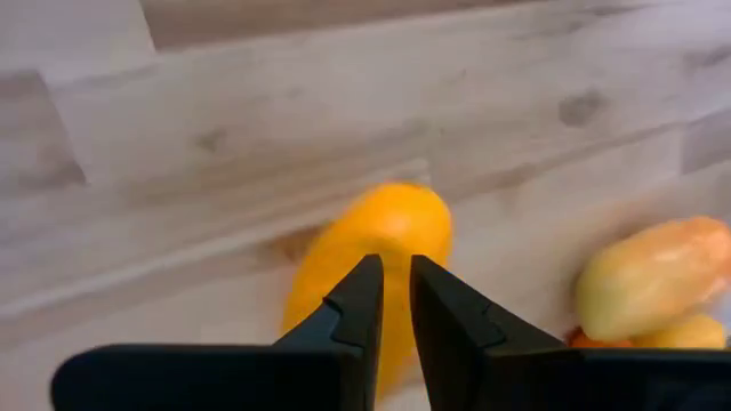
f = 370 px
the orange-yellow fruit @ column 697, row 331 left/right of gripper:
Right
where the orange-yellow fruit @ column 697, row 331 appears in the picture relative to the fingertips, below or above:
Below
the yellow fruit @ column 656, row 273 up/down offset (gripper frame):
Down: 2.3 inches
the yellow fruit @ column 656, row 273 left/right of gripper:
Right
